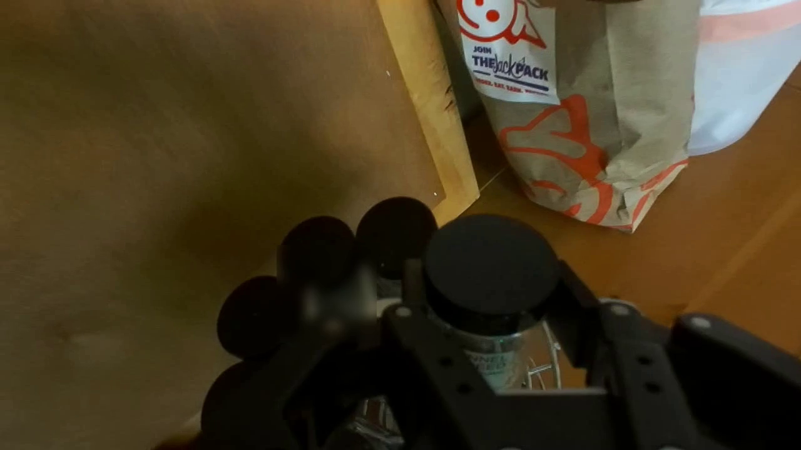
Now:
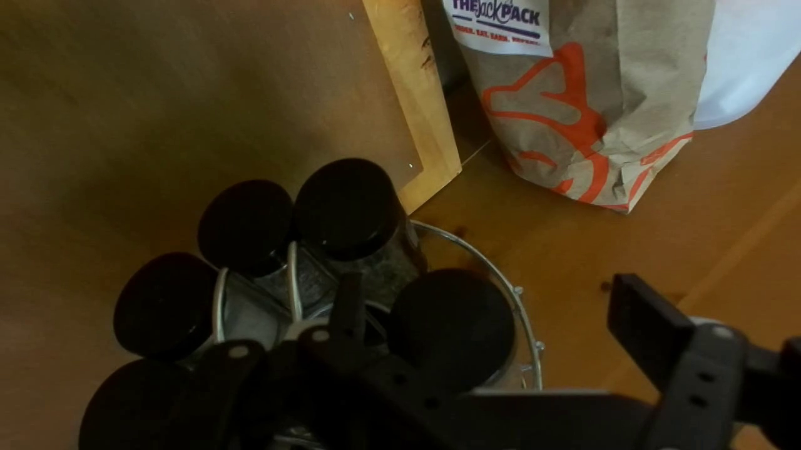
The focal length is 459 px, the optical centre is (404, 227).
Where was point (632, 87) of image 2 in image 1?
[628, 128]
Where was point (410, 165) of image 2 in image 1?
[435, 193]
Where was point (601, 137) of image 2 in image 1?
[604, 169]
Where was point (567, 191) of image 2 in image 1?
[576, 214]
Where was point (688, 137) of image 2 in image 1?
[684, 163]
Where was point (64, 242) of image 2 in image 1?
[157, 269]
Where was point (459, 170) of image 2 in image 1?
[477, 195]
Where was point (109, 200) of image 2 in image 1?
[193, 234]
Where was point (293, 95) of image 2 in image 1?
[339, 141]
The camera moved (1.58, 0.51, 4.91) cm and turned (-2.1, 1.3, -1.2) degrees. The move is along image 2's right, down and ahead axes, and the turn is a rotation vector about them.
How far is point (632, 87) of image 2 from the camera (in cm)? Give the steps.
In image 1: (628, 128)
Lens distortion: small
Corrected for the turn = (628, 128) rotated by (2.1, -1.3, 1.2) degrees = (619, 116)
Parallax in y = 116 - 87 = 29 px
Pixels from centre = 116 - 227 = -111 px
Depth = (focal length * move down - pixels from centre * move ahead) / parallax = (459 * 0.51 - (-111) * 4.91) / 29 = (234.09 - (-545.01)) / 29 = 779.1 / 29 = 26.9 cm
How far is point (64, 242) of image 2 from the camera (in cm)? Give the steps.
In image 1: (157, 269)
Lens distortion: small
Corrected for the turn = (157, 269) rotated by (2.1, -1.3, 1.2) degrees = (143, 247)
Parallax in x = 143 - 64 = 79 px
Pixels from centre = 143 - 404 = -261 px
Depth = (focal length * move right - pixels from centre * move ahead) / parallax = (459 * 1.58 - (-261) * 4.91) / 79 = (725.22 - (-1281.51)) / 79 = 2006.73 / 79 = 25.4 cm
